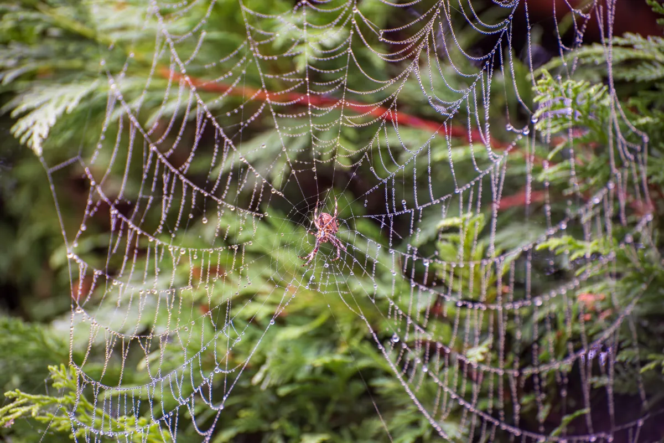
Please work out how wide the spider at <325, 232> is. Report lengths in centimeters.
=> 1.5 cm
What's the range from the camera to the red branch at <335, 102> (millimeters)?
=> 303 mm
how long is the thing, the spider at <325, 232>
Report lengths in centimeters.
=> 3.3 cm
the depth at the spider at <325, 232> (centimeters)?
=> 30.1 cm
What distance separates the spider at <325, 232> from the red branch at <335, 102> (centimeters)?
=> 6.0 cm
